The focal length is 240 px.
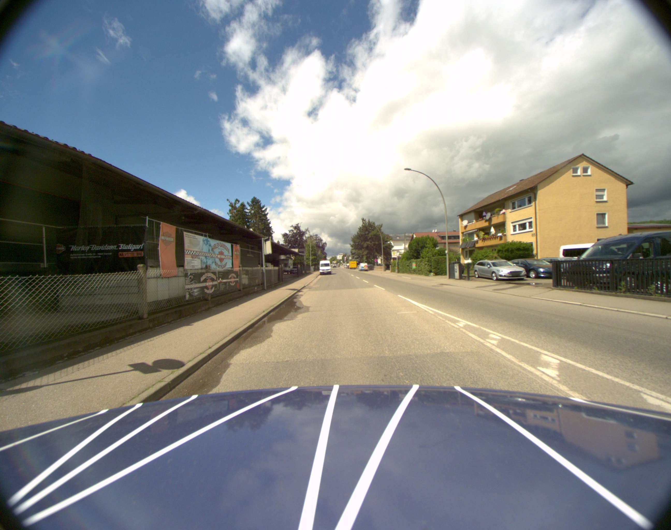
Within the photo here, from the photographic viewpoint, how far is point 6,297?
6.97 metres

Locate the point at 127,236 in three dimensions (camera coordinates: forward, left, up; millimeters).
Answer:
(6817, 6063, 910)

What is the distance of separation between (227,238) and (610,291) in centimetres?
2522

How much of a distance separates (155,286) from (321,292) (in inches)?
364

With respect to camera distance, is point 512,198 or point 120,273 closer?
point 120,273

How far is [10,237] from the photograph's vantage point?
7.31m

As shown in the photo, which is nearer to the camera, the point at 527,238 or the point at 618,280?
the point at 618,280

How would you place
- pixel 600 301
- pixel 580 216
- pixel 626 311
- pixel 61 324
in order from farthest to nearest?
pixel 580 216 → pixel 600 301 → pixel 626 311 → pixel 61 324

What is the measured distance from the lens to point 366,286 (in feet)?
57.0

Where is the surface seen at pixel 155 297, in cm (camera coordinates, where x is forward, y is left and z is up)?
(737, 565, -92)

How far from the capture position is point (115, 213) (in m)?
10.6

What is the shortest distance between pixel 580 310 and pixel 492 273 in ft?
33.1

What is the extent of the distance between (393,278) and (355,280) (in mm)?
5162

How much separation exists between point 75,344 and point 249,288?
1036cm

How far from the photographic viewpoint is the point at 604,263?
907cm

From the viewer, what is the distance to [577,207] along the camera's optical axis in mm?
25192

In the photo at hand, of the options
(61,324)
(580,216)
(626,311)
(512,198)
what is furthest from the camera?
(512,198)

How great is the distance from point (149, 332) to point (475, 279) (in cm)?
2113

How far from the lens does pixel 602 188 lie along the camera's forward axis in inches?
995

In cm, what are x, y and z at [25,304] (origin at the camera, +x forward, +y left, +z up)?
(746, 986, -116)

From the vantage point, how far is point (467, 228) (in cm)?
3750

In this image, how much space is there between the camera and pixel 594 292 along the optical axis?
9.43m

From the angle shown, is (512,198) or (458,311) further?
(512,198)
